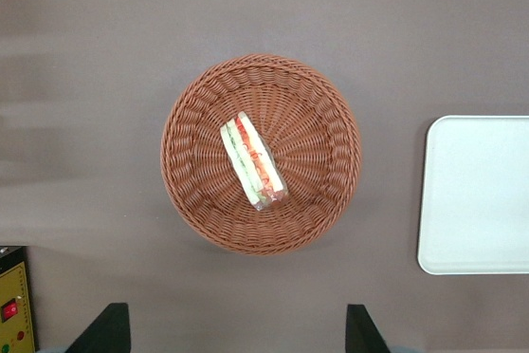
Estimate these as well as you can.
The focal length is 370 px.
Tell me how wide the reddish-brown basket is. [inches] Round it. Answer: 11 inches
